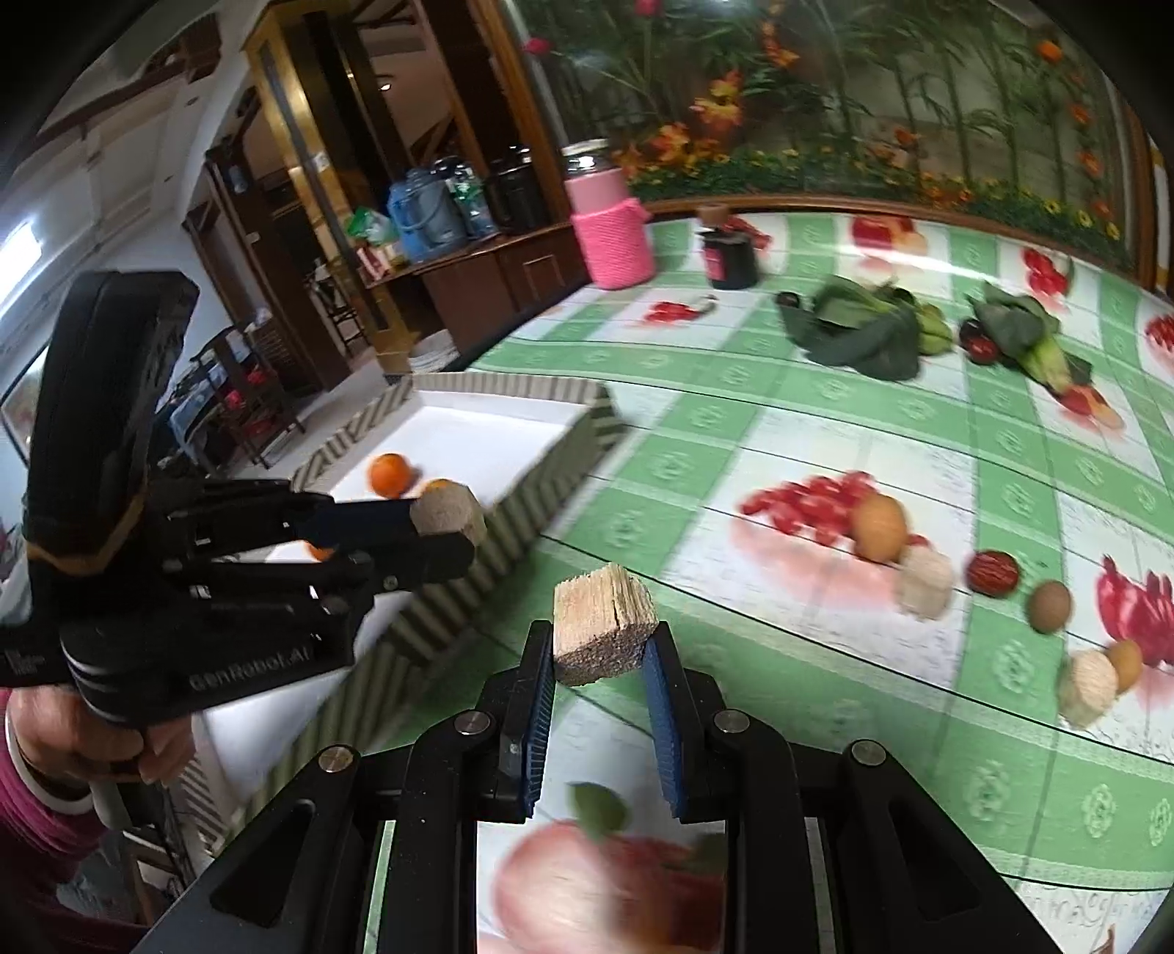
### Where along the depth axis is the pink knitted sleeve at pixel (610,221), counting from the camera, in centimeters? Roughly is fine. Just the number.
42

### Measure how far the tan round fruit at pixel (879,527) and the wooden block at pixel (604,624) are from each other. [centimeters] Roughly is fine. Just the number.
13

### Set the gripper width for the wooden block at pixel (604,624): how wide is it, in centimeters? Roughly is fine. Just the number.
3

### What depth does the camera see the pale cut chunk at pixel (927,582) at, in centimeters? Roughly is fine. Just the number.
13

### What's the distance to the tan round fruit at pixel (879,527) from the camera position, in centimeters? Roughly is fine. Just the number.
16

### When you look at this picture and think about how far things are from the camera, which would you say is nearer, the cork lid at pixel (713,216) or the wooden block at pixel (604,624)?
wooden block

